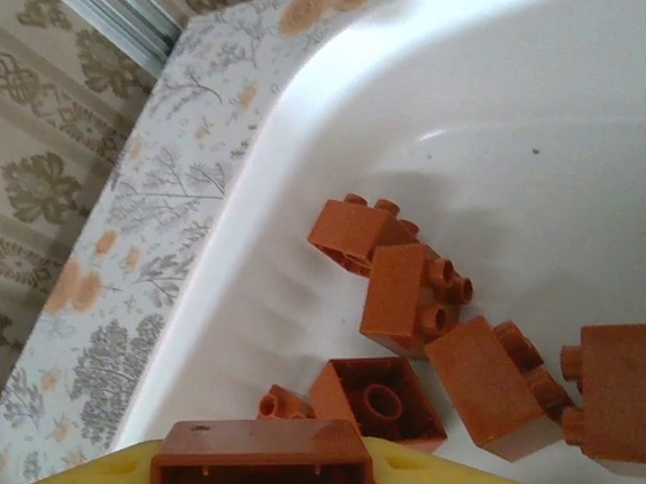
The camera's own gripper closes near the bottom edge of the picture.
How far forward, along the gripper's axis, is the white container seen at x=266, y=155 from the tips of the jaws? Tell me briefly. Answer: 0.127 m or so.
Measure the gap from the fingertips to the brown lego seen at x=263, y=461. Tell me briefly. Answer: Estimated at 0.021 m.
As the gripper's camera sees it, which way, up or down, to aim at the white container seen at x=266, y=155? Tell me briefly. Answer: Up in the wrist-cam view.
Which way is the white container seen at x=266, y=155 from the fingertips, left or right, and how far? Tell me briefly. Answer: My estimate is 0.004 m to the right.
